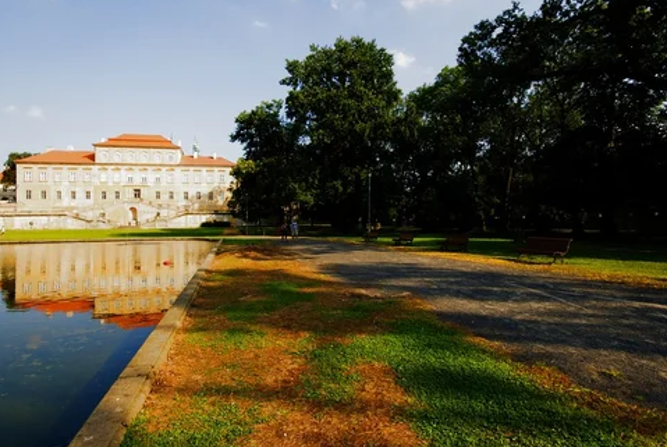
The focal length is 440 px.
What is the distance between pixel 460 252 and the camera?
2114 centimetres

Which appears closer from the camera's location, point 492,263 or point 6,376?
point 6,376

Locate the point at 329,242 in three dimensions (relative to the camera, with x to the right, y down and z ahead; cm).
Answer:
(-29, 123, 2855)

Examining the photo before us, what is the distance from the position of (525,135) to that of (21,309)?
4275cm

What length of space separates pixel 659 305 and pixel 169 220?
62.0 m

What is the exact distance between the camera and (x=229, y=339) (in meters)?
6.26

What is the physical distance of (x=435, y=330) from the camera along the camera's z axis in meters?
6.63

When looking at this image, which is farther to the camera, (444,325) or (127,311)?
(127,311)

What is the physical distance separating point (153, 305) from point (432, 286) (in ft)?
22.3

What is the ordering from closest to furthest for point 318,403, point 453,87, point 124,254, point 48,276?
point 318,403 → point 48,276 → point 124,254 → point 453,87

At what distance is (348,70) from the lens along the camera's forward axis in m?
39.5

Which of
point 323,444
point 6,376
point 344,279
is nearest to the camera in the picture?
point 323,444

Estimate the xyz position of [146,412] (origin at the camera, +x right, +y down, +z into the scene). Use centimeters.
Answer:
(-169, 171, 400)

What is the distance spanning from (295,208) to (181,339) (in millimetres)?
47102

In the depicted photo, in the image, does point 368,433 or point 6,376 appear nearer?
point 368,433

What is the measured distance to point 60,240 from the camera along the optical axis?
31.2 meters

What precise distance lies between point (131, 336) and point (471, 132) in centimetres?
4213

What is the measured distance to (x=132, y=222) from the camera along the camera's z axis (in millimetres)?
66700

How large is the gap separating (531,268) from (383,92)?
29338 millimetres

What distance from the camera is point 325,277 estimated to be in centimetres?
1255

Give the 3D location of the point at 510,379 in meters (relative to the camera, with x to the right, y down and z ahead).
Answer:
(1.84, 1.62, 4.71)

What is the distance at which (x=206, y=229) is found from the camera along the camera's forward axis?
57.9m

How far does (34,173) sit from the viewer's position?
73.5 meters
